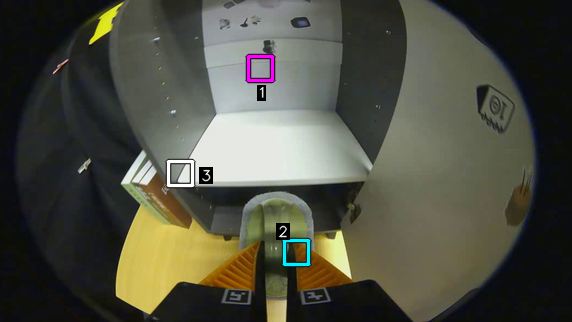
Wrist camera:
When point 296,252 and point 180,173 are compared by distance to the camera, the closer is point 296,252.
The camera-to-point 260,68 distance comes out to 399 millimeters.
